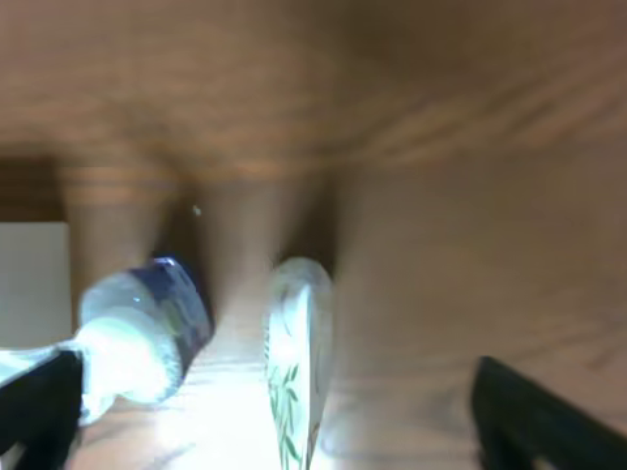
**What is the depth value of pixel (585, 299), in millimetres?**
~342mm

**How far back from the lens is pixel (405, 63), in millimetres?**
~328mm

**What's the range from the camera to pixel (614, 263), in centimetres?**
~34.2cm

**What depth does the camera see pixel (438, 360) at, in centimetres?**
~34.0cm

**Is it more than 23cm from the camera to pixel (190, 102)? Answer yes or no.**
Yes

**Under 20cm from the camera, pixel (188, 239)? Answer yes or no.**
No

